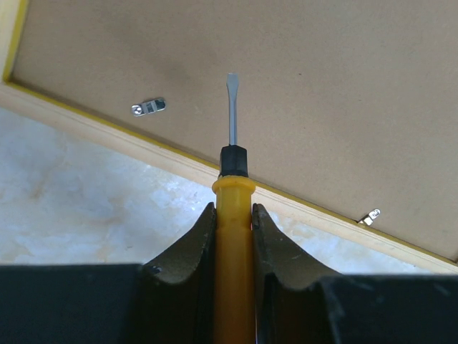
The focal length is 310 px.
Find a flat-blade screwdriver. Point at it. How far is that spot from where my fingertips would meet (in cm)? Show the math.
Where the fingertips would meet: at (236, 212), depth ~ 14.9 cm
Flat-blade screwdriver: at (234, 188), depth ~ 13.2 cm
Forward = object depth - fingertip depth = 13.2 - 14.9 = -1.7 cm
Right of the fingertips ~ -0.1 cm
Down from the fingertips ~ -1.2 cm
Straight-line distance = sqrt(forward**2 + right**2 + down**2) = sqrt((-1.7)**2 + (-0.1)**2 + (-1.2)**2) = 2.1 cm
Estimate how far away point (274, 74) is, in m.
0.212
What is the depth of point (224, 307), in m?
0.101
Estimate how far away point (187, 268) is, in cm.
7.9
